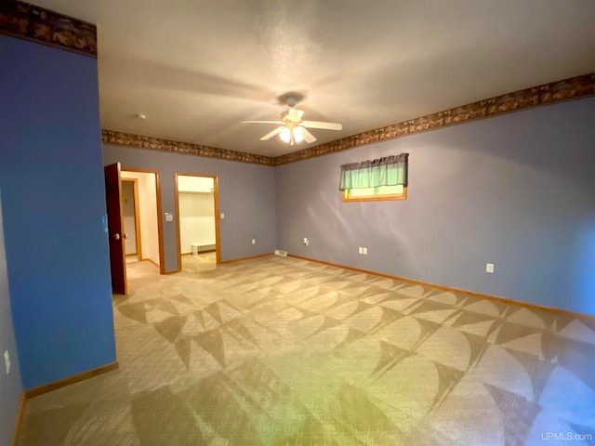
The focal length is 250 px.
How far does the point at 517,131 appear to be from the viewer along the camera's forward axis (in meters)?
3.02

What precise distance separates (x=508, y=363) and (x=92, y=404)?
121 inches

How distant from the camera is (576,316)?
2760 millimetres

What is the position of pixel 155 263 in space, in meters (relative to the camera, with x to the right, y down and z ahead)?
(-3.18, 0.91, 5.59)

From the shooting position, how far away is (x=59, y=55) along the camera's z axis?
173 cm

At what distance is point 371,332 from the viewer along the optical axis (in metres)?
2.54

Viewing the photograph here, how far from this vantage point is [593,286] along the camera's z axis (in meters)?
2.68

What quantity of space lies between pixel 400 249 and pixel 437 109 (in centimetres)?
215

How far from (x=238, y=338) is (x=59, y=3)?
2.84 meters

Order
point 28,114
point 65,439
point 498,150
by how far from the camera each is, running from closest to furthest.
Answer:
point 65,439, point 28,114, point 498,150

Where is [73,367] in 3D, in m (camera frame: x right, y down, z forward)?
(-1.68, 1.08, 1.87)

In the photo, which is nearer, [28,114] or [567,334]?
[28,114]

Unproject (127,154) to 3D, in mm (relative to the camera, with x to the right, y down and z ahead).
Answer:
(-2958, -1191, 4344)

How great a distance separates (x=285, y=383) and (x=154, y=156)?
177 inches

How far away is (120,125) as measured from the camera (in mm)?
3873

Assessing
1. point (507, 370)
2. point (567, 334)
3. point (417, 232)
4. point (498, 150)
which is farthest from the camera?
point (417, 232)

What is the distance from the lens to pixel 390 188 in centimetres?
429

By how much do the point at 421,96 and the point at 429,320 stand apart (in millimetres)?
2625

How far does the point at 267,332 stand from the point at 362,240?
2710 mm

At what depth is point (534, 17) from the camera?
1737 mm

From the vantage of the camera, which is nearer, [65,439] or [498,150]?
[65,439]

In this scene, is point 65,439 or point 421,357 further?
point 421,357

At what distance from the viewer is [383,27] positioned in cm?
182
